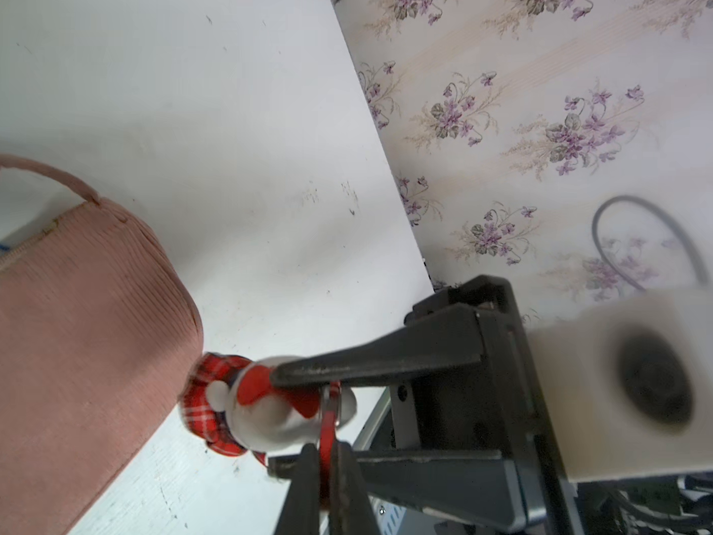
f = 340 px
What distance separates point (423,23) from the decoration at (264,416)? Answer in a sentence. Point (423,23) and the decoration at (264,416) sit about 69.3 centimeters from each other.
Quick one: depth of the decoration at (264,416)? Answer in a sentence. From the viewpoint of this photo, the decoration at (264,416) is 12.2 centimeters away.
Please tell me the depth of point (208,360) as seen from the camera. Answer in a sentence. The estimated depth of point (208,360) from the camera is 15.0 centimeters.
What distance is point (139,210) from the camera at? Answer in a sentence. Looking through the camera, point (139,210) is about 26.6 centimeters away.
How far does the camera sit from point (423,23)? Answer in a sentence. Point (423,23) sits 61.8 centimeters from the camera.
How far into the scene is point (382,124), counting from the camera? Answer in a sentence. Relative to the camera, point (382,124) sits at a depth of 71.6 centimeters.
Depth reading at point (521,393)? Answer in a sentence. The photo places point (521,393) at a depth of 13.8 centimeters.
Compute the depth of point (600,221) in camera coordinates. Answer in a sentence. The camera's distance to point (600,221) comes out to 62.4 centimeters.
